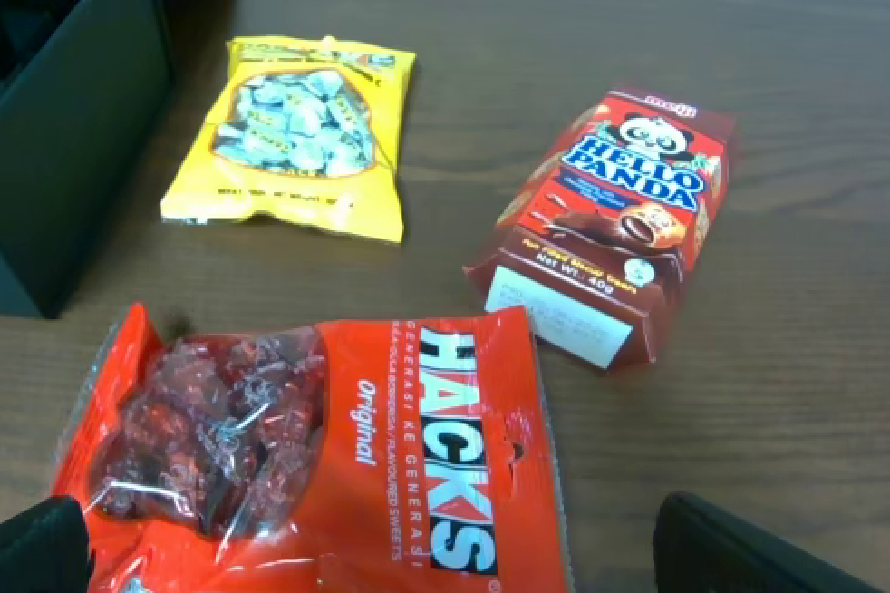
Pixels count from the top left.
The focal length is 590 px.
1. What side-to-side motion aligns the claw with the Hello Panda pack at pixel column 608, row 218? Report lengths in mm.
right 97 mm
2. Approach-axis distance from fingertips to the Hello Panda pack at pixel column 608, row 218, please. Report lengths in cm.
about 15.9 cm
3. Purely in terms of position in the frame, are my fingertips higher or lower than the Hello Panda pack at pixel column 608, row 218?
lower
